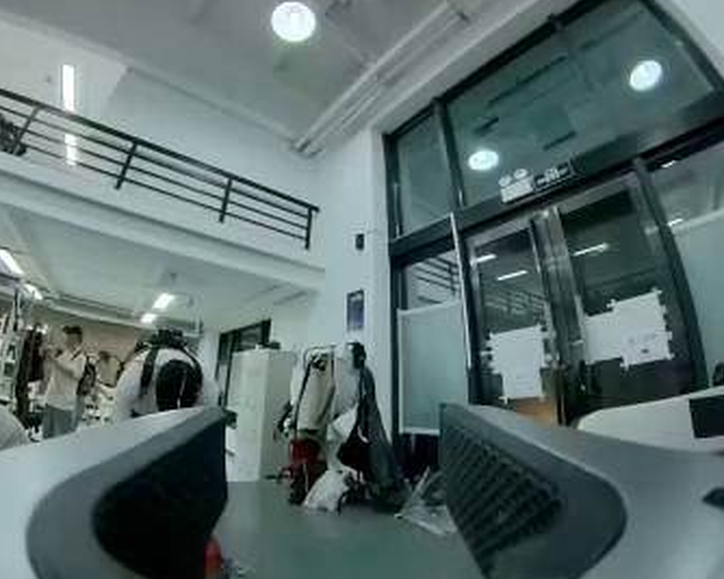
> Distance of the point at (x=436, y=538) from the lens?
208 cm
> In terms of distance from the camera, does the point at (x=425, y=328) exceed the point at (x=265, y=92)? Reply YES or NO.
NO
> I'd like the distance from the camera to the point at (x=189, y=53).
349 cm
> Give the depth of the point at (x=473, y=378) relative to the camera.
279 cm
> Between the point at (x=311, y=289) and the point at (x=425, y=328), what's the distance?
168 cm
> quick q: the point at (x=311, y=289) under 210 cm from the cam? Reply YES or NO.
NO
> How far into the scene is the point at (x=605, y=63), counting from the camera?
222 cm
